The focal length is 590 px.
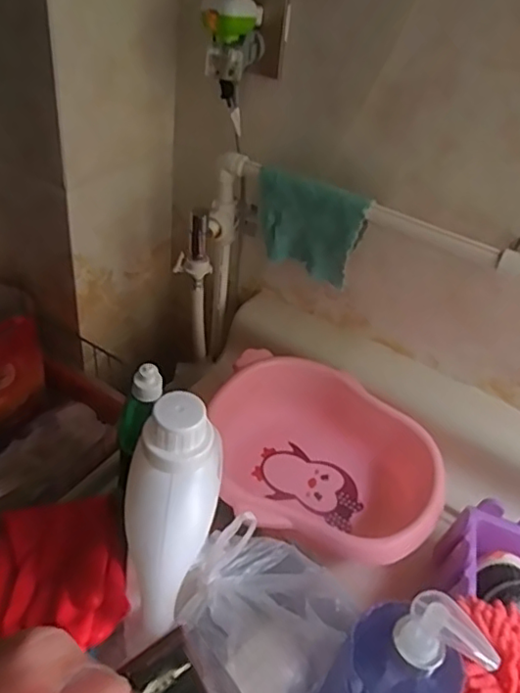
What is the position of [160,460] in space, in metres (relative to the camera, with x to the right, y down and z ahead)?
(-0.084, 0.096, 0.495)

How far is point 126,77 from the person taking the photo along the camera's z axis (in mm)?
705

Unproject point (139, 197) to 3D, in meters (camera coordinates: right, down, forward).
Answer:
(-0.175, -0.217, 0.848)

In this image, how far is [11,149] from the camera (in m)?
0.81

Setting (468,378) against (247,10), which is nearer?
(247,10)

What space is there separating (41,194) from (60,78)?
0.23 m

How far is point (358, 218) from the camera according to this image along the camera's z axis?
27.49 inches

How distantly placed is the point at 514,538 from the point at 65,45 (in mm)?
724

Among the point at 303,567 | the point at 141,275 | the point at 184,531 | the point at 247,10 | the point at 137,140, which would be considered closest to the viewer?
the point at 184,531

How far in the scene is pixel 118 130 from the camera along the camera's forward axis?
0.74 meters

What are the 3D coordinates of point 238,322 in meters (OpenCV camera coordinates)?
(-0.033, -0.037, 0.907)

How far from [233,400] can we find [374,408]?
19.0 centimetres

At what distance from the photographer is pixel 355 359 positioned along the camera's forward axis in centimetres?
89.2

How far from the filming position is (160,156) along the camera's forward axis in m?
0.83

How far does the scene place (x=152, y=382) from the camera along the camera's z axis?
1.970 feet

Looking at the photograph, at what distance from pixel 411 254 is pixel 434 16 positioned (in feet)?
0.86

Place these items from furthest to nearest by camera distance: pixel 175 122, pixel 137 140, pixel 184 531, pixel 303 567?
pixel 175 122
pixel 137 140
pixel 303 567
pixel 184 531

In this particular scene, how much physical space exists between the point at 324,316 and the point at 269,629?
1.596 ft

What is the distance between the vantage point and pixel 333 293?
850 mm

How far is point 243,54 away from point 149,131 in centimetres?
16.8

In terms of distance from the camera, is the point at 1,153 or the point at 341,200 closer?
the point at 341,200

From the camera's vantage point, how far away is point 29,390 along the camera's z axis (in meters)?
0.83

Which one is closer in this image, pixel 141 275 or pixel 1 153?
pixel 1 153
